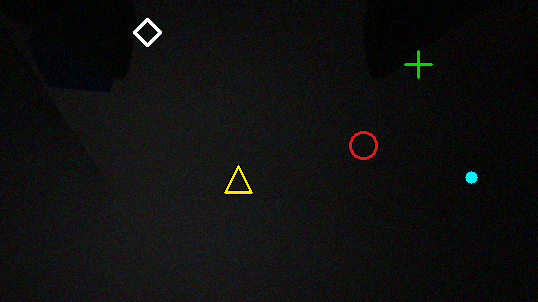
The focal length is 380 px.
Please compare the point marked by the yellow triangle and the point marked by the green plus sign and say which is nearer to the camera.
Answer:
the point marked by the green plus sign
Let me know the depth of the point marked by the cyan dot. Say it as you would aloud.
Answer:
fifty-five centimetres
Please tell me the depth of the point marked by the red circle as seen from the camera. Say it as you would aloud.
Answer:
forty-nine centimetres
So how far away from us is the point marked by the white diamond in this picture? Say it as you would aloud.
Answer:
thirty-four centimetres
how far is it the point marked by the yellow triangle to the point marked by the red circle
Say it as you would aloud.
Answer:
twenty centimetres
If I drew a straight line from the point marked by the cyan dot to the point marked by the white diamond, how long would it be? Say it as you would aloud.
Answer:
forty-eight centimetres
